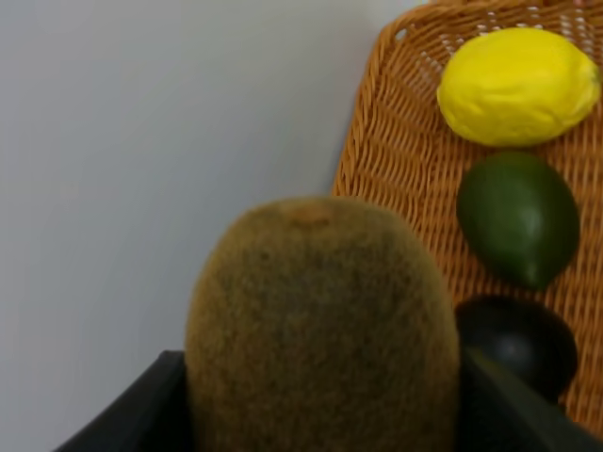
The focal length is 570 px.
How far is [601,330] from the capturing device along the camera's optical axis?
28.3cm

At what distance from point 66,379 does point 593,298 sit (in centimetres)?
25.7

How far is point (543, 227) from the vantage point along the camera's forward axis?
0.858 ft

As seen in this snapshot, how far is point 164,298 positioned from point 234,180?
72 millimetres

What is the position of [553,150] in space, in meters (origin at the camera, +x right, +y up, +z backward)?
(0.141, 0.041, -0.323)

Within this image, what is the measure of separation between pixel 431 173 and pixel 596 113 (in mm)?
94

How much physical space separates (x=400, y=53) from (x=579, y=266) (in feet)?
0.542

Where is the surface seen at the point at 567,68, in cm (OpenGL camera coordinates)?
(13.2, 7.7, -28.7)

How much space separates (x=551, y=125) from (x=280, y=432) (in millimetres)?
259

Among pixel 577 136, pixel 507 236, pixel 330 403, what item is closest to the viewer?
pixel 330 403

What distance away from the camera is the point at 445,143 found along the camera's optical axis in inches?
14.06

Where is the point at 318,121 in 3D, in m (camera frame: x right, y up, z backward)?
(0.011, 0.063, -0.352)

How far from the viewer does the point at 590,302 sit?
29.0 centimetres

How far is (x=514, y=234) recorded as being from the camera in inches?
10.41

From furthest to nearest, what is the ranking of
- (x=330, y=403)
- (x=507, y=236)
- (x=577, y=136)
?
(x=577, y=136) → (x=507, y=236) → (x=330, y=403)

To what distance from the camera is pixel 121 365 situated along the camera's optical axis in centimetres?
28.5

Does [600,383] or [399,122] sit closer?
[600,383]

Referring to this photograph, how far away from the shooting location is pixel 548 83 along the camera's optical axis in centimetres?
28.7

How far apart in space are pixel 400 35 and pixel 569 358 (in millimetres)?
217

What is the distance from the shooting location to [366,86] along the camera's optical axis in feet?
1.139

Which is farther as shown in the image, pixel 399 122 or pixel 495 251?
pixel 399 122

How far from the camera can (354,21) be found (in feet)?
1.174
